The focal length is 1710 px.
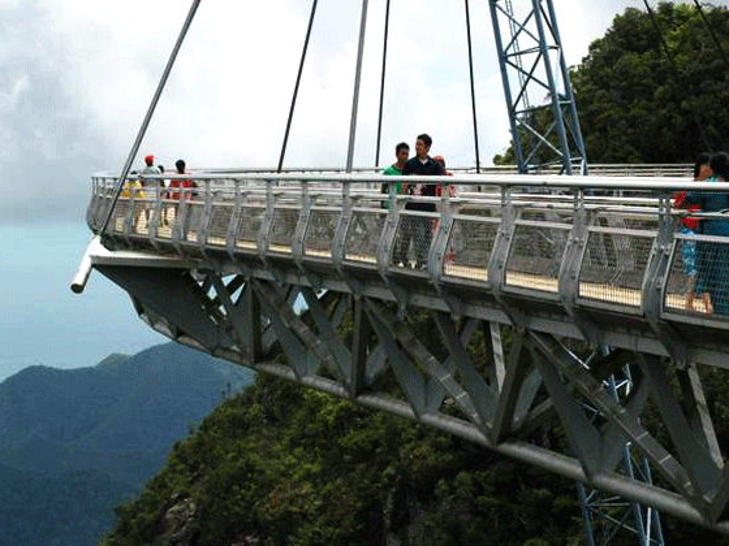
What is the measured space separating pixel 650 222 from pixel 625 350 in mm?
1249

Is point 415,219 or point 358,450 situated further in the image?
point 358,450

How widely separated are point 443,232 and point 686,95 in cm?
3793

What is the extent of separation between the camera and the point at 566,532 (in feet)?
136

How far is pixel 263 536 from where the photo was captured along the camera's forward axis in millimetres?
55624

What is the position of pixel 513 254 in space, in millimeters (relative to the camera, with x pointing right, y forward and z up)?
(1462, 16751, 185)

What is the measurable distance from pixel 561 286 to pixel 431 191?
6.77 meters

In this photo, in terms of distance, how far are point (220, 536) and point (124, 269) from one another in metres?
31.1

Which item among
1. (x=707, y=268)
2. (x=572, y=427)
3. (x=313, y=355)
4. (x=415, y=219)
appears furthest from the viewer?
(x=313, y=355)

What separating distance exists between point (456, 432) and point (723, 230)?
6.19 m

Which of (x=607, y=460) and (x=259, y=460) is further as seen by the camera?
(x=259, y=460)

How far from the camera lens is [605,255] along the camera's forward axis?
15.2m

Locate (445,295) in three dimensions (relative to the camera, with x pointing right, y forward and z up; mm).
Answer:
(877, 18401, -246)

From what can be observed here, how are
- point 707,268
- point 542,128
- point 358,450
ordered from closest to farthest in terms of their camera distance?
point 707,268
point 358,450
point 542,128

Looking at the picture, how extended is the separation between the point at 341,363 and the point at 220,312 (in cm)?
634

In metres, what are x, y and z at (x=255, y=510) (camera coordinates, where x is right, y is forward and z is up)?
(-3.63, 57.03, -7.94)

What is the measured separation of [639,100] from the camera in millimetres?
56914

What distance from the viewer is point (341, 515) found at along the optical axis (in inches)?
1998

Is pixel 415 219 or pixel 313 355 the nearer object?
pixel 415 219

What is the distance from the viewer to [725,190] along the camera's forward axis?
509 inches

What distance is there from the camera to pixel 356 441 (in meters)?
51.6

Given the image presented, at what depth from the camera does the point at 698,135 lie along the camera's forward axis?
181ft

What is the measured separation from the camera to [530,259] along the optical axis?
16534mm
